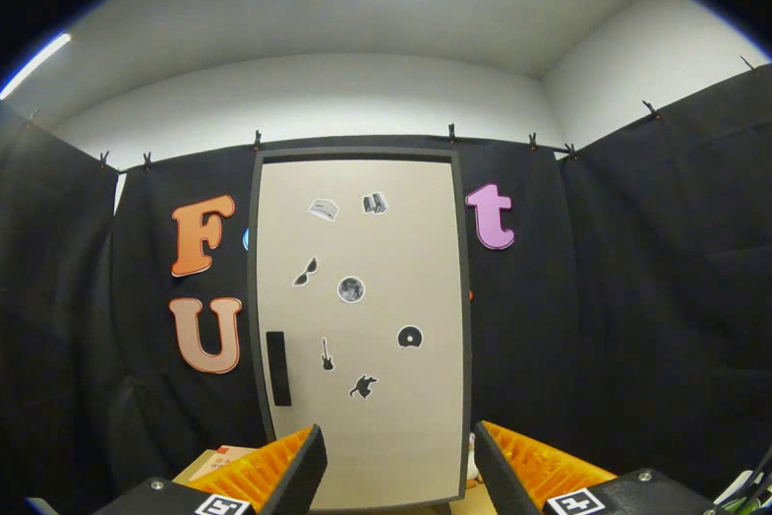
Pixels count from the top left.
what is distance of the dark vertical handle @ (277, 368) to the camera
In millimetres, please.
417 millimetres

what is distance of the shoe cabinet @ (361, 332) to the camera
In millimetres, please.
434 millimetres

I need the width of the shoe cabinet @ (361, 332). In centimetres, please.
30.1 centimetres

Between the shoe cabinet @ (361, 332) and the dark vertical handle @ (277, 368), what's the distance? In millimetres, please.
133 millimetres

